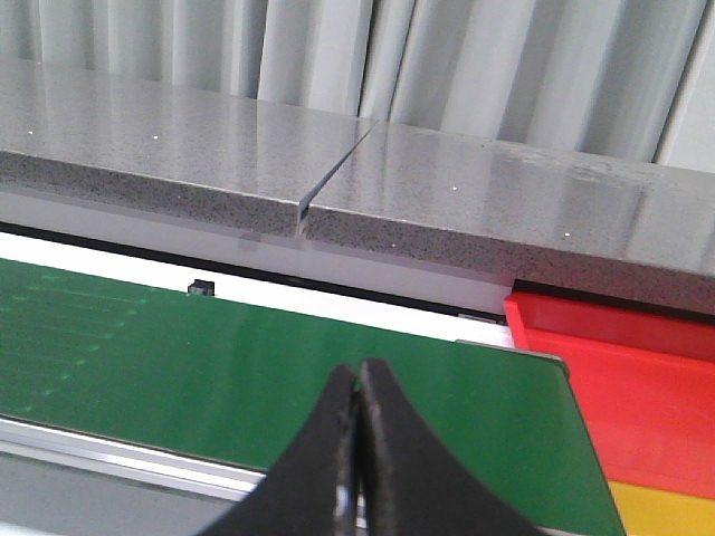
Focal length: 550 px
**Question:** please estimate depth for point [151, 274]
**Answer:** 57.0 centimetres

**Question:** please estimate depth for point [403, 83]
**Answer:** 111.0 centimetres

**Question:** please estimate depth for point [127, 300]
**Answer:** 37.7 centimetres

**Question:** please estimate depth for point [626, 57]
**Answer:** 105.0 centimetres

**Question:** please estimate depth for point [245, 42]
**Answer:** 113.3 centimetres

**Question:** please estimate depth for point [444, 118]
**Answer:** 116.7 centimetres

